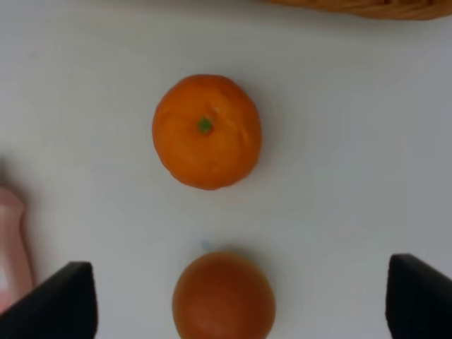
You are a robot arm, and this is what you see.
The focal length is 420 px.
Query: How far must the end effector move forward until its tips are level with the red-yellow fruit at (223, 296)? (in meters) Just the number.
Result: 0.111
